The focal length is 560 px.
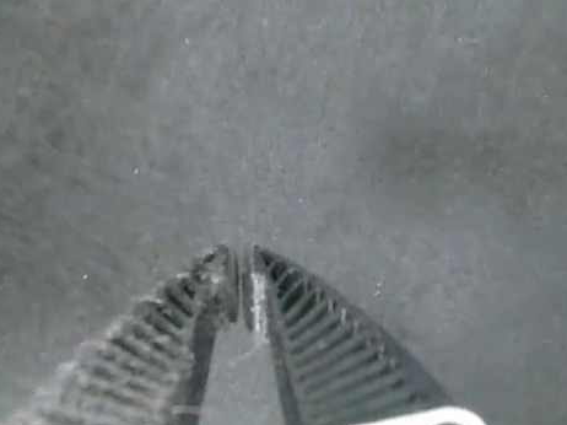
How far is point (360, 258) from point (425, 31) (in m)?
0.074

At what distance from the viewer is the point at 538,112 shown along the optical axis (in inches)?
6.95

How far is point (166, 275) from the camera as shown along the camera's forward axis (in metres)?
0.182

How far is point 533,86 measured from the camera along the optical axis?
6.85 inches

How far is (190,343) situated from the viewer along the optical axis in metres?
0.098

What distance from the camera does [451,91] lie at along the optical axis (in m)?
0.172

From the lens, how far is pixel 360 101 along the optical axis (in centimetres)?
17.1

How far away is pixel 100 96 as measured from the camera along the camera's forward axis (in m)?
0.165

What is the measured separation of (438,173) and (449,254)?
0.028 metres

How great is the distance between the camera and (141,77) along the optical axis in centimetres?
16.4

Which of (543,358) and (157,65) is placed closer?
(157,65)

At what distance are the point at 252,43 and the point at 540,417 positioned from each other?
0.168 m

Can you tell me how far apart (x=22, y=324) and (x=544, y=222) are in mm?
175

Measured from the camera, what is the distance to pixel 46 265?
0.583 feet

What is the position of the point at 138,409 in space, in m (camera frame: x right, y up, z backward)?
(-0.022, -0.029, -0.085)

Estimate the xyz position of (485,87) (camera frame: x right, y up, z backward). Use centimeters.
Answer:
(6.3, 3.9, -17.3)

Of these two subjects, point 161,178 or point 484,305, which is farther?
point 484,305

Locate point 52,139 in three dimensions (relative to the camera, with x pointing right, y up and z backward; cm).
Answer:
(-7.0, 2.2, -16.7)

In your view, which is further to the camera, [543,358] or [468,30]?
[543,358]

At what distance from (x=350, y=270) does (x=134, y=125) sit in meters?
0.083
